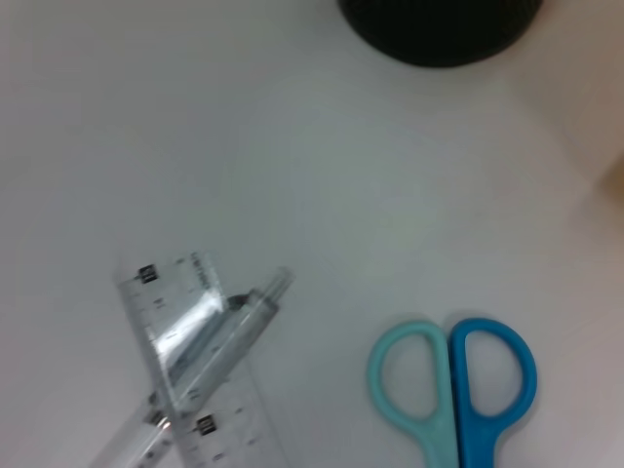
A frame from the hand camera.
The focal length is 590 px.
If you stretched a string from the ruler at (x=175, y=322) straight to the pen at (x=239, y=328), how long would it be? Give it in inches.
0.8
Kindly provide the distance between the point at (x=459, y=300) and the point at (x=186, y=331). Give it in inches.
3.6
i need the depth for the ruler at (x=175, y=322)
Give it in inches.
7.6
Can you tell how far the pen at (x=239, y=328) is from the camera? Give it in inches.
7.5
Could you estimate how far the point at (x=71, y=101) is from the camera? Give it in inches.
8.4
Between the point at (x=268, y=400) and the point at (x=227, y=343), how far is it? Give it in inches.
0.9
